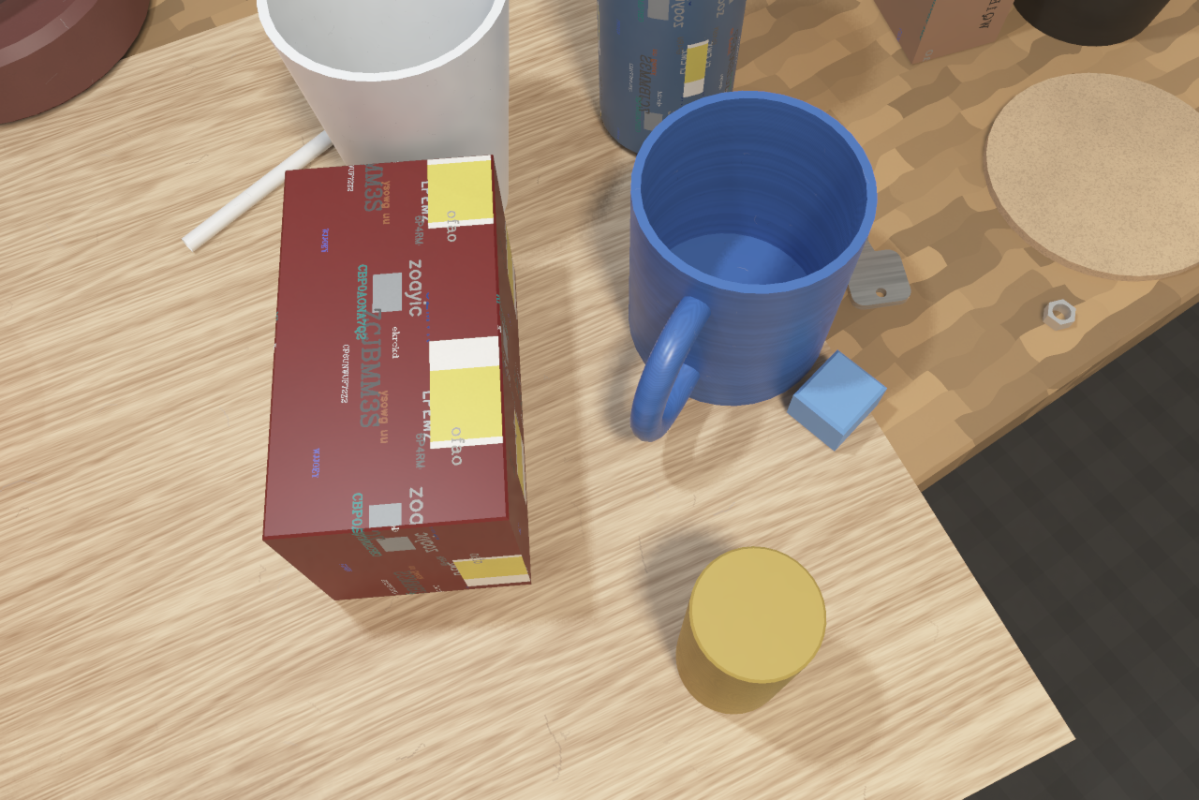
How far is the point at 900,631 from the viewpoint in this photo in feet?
1.053

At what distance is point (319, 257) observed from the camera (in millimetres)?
296

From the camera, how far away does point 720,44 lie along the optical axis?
345 millimetres

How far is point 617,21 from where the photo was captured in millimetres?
338

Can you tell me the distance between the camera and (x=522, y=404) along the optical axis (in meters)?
0.356

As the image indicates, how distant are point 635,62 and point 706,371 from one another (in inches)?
4.48

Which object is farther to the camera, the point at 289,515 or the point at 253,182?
the point at 253,182

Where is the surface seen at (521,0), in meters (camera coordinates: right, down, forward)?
(-0.035, -0.176, 0.436)

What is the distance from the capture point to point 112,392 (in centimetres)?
36.1

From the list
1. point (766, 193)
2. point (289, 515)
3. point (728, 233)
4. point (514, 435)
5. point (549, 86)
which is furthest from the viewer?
point (549, 86)

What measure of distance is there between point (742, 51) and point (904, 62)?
0.225 feet

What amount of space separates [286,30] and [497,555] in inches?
6.90

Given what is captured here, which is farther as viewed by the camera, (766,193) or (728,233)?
(728,233)

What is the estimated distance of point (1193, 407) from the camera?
3.529ft

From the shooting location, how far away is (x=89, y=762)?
0.309 m

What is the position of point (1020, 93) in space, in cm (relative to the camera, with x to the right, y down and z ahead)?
(17.3, -12.6, 40.6)

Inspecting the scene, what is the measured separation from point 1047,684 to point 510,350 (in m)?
0.846
